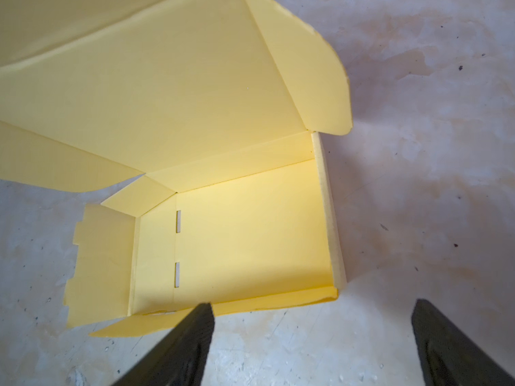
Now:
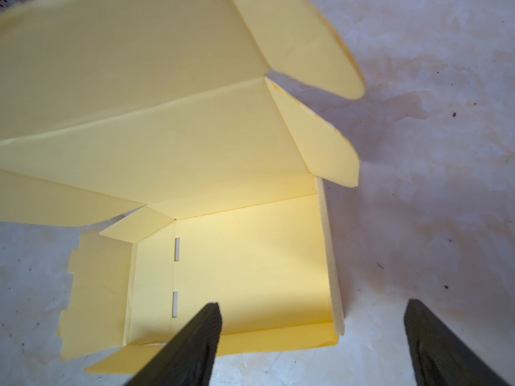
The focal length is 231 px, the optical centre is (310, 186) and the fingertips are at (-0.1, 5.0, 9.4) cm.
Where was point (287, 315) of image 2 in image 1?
[287, 281]
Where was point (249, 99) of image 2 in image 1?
[225, 11]
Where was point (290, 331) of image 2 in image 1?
[290, 295]
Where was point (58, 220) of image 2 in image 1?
[57, 183]
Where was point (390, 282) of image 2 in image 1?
[395, 243]
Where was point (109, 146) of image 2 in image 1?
[92, 85]
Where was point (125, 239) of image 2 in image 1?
[128, 212]
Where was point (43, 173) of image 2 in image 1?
[34, 124]
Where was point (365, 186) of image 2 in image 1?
[366, 147]
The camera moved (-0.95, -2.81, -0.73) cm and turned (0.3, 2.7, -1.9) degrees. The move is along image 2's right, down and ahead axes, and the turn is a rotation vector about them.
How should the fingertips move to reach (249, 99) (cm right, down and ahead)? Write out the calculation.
In image 1: (225, 11)
Lens distortion: small
With the camera's turn undone = (225, 11) rotated by (-0.3, -2.7, 1.9) degrees = (219, 7)
Disparity in y = 7 − 99 = -92 px
Pixels from centre = 7 − 186 = -179 px
Depth = (focal length × move down − pixels from centre × move ahead) ÷ disparity = (231 × (-2.81) − (-179) × (-0.73)) ÷ (-92) = (-649.11 − 130.67) ÷ (-92) = -779.78 ÷ (-92) = 8.5 cm
Right of the camera ≈ -2.2 cm
Down from the camera ≈ -3.0 cm
Offset = (right, down, depth) − fingertips = (-2.2, -3.0, 8.5) − (-0.1, 5.0, 9.4) = (-2.1, -8.0, -0.9) cm
Between the fingers? no
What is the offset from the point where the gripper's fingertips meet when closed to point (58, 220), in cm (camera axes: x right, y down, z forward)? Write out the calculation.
In image 1: (57, 183)
Lens distortion: small
With the camera's turn undone = (57, 183) rotated by (-0.3, -2.7, 1.9) degrees = (32, 175)
Disparity in y = 175 − 220 = -45 px
Pixels from centre = 175 − 186 = -11 px
Depth = (focal length × move down − pixels from centre × move ahead) ÷ disparity = (231 × (-2.81) − (-11) × (-0.73)) ÷ (-45) = (-649.11 − 8.03) ÷ (-45) = -657.14 ÷ (-45) = 14.6 cm
Right of the camera ≈ -16.0 cm
Down from the camera ≈ 2.0 cm
Offset = (right, down, depth) − fingertips = (-16.0, 2.0, 14.6) − (-0.1, 5.0, 9.4) = (-15.9, -3.0, 5.2) cm
Between the fingers? no
